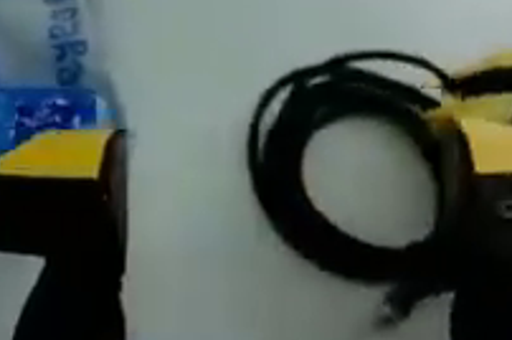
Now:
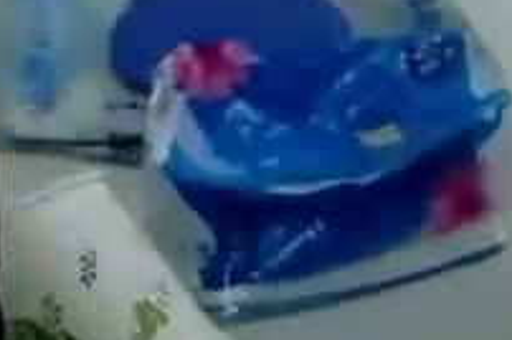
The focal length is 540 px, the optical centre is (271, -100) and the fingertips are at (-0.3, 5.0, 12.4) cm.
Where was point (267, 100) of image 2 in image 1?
out of view
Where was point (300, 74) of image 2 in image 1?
out of view
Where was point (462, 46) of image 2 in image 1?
[92, 115]
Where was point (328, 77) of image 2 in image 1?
out of view
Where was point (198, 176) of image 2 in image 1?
out of view
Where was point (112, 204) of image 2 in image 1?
out of view
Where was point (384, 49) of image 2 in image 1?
[1, 105]
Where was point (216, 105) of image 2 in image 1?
out of view
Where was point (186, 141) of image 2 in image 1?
out of view
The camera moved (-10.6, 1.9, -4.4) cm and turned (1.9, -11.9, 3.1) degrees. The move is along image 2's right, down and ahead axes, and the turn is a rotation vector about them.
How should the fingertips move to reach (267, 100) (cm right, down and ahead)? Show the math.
Match in image 1: out of view, so can't triangulate
Depth by eye ≈ 20.2 cm
Right of the camera ≈ -0.2 cm
Down from the camera ≈ 7.8 cm
From the fingertips = (right, down, depth) - fingertips = (-0.2, 7.8, 20.2) - (-0.3, 5.0, 12.4) = (0.1, 2.8, 7.8) cm
Between the fingers? no
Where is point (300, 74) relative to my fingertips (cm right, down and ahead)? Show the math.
Match in image 1: out of view, so can't triangulate
Depth by eye ≈ 21.1 cm
Right of the camera ≈ 1.2 cm
Down from the camera ≈ 7.1 cm
From the fingertips = (right, down, depth) - fingertips = (1.2, 7.1, 21.1) - (-0.3, 5.0, 12.4) = (1.5, 2.1, 8.7) cm
Between the fingers? no
